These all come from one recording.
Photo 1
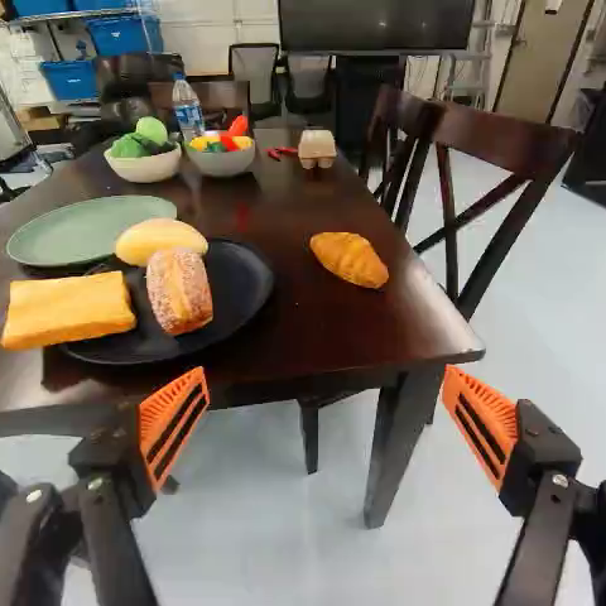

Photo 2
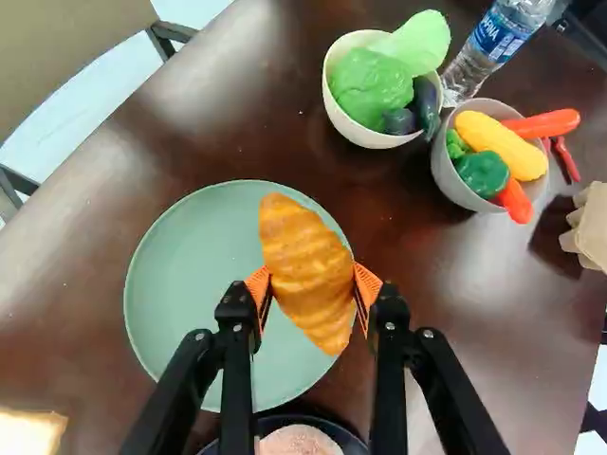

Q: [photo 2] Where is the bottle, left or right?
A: Right.
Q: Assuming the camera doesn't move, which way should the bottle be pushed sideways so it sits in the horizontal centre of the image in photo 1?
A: Right.
